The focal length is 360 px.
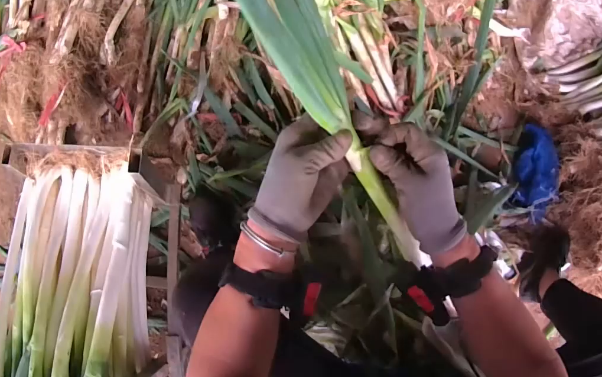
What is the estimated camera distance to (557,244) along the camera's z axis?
74.3 cm

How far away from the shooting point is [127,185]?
0.520m

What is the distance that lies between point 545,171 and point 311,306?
734 millimetres

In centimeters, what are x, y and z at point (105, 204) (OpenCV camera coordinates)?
(-31.4, 3.6, 52.3)

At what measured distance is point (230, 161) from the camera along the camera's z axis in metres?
0.792

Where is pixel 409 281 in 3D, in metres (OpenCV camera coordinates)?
(0.111, 0.100, 0.362)

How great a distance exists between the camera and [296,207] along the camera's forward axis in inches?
13.07

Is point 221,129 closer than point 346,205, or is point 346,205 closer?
point 346,205

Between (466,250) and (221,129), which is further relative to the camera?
(221,129)

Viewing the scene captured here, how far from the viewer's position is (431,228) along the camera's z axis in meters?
0.329

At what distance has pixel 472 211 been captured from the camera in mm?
658

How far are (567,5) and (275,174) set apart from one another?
1359 millimetres

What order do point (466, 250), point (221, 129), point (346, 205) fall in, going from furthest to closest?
point (221, 129) > point (346, 205) > point (466, 250)

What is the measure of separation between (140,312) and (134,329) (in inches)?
1.57

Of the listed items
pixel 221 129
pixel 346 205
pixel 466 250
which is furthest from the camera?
pixel 221 129

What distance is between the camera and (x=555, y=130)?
0.833m

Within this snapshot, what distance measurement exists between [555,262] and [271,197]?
2.534 ft

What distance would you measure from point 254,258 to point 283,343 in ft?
0.565

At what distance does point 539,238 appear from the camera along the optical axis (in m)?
0.770

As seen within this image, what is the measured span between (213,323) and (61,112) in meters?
0.679

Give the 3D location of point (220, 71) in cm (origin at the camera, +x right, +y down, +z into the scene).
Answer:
(-17.0, -23.3, 70.5)

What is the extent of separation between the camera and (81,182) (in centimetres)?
53.0
